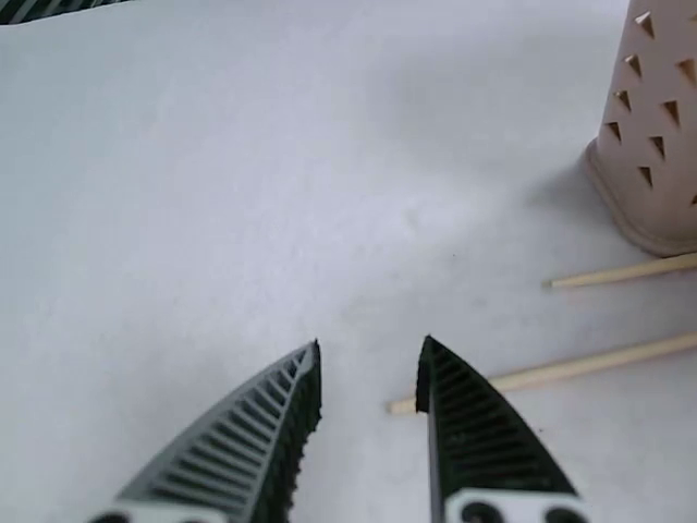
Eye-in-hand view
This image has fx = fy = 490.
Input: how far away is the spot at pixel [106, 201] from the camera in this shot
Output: ~24.6 centimeters
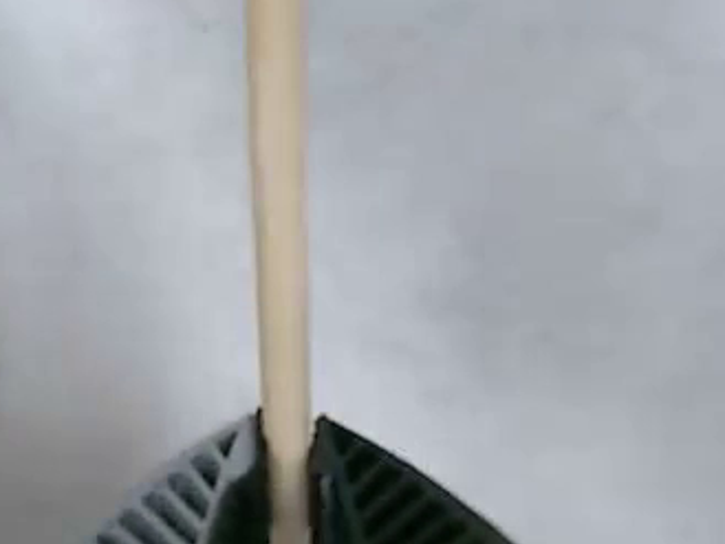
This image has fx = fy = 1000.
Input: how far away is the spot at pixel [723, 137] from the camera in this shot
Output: ~18.4 centimeters
